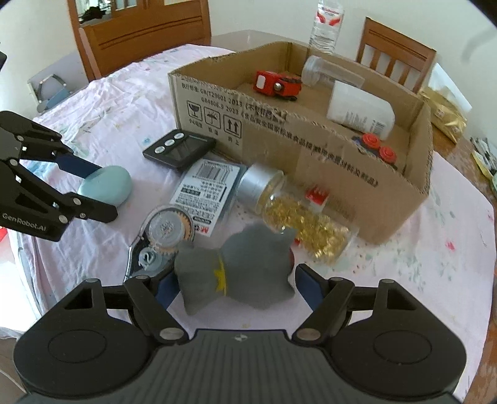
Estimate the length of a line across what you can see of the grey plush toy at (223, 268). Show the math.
Physical size ≈ 6.2 cm
Edges: (175, 272), (293, 263)
Apparent size = sqrt((293 - 175)^2 + (272 - 263)^2) = 118 px
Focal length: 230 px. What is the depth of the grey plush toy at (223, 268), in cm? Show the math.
Distance = focal length * physical size / apparent size = 230 * 6.2 / 118 = 12.1 cm
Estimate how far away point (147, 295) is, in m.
0.08
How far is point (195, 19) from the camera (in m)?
0.50
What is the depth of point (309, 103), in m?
0.28
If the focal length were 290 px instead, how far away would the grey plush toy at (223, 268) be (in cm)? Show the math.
Distance = focal length * physical size / apparent size = 290 * 6.2 / 118 = 15.2 cm
